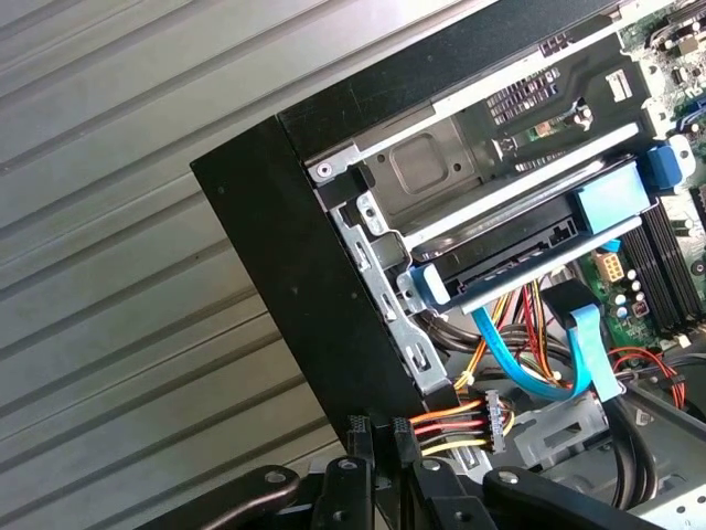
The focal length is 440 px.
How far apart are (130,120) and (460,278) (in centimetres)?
27.9

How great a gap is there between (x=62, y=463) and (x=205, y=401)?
5.13 inches

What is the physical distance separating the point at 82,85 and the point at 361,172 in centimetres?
27.7

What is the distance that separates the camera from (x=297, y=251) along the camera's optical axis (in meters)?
0.162

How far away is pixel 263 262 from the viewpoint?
0.162 m

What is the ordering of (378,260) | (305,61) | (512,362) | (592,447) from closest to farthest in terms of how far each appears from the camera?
1. (378,260)
2. (512,362)
3. (305,61)
4. (592,447)

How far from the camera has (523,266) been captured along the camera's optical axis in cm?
19.2

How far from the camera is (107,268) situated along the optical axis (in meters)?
0.339

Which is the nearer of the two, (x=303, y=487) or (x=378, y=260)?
(x=303, y=487)

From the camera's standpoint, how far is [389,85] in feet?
0.510

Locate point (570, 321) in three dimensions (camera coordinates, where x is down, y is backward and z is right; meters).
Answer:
(0.017, -0.144, 0.072)

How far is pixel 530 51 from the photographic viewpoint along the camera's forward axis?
0.160 m

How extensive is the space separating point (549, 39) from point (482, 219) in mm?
72

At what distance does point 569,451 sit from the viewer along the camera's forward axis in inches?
13.96

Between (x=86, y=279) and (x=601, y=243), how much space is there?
1.156ft

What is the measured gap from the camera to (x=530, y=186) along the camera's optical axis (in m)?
0.183

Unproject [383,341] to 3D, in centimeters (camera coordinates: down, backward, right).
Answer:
(2.7, -16.7, 1.2)

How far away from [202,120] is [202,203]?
0.062 m

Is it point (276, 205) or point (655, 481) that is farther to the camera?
point (655, 481)

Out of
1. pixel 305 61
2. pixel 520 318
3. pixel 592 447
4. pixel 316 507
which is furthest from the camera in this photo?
pixel 592 447

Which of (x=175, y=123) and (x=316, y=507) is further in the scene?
(x=175, y=123)

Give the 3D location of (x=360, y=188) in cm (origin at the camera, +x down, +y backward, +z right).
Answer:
(-3.1, -16.5, 0.3)

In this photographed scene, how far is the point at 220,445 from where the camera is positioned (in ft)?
1.183
